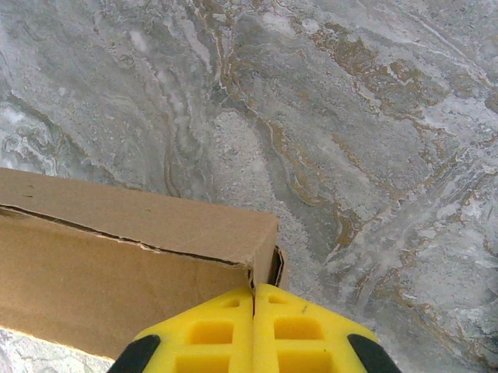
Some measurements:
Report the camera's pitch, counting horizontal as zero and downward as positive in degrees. 71°
